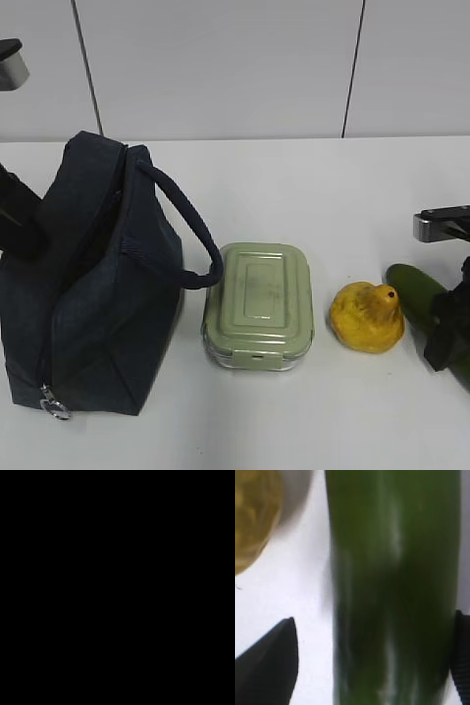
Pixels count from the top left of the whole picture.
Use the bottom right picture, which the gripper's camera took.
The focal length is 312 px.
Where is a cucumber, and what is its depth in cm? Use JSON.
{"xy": [392, 555], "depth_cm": 8.7}
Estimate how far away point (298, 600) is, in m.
0.14
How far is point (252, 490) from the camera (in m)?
0.10
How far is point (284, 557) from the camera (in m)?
0.14
